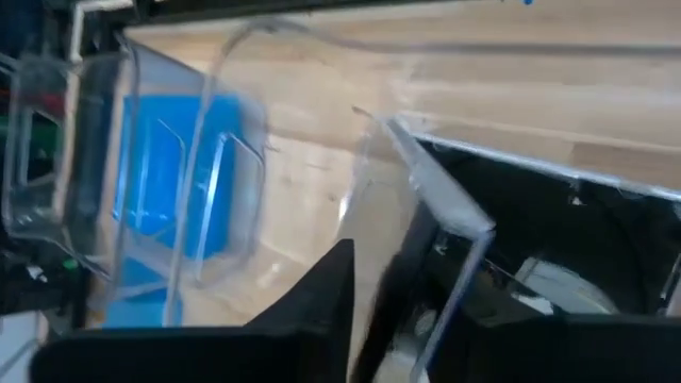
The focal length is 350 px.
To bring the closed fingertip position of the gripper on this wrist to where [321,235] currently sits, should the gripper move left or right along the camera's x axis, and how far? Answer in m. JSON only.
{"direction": "left", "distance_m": 0.028}

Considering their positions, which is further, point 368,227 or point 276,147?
point 276,147

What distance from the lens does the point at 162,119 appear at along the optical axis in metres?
0.311

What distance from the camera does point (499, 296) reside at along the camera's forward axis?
0.067m

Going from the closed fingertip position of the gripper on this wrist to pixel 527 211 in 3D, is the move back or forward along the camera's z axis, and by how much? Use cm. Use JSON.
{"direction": "forward", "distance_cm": 4.7}

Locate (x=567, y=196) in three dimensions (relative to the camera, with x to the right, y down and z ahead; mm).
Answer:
(95, 2, 147)

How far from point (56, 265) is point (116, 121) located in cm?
21.5

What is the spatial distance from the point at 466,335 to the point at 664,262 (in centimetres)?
12.2

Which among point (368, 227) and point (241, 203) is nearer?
point (368, 227)

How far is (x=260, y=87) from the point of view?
287 mm

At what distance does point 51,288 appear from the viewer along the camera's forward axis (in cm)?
45.7

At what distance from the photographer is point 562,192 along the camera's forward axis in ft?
0.488

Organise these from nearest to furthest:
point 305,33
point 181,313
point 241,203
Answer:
point 305,33 → point 241,203 → point 181,313

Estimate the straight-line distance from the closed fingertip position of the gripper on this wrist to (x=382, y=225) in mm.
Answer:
103

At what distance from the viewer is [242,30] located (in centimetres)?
30.3

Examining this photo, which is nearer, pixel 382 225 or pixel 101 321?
pixel 382 225

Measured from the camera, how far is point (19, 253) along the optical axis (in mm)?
492

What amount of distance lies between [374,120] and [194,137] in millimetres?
157

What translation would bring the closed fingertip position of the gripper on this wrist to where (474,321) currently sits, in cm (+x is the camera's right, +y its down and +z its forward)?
(1.1, 0.4, -5.1)

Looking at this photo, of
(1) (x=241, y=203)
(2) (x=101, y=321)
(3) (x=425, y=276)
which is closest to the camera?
(3) (x=425, y=276)

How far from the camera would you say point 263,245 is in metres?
0.279

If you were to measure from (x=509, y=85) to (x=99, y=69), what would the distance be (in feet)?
1.647

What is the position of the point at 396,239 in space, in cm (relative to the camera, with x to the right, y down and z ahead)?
(3.0, 2.8, 20.5)

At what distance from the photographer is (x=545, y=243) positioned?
15.1 centimetres

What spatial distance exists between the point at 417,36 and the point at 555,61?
0.254ft

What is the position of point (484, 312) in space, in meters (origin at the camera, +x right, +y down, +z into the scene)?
(0.025, 0.021, 0.061)

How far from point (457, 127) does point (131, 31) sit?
447mm
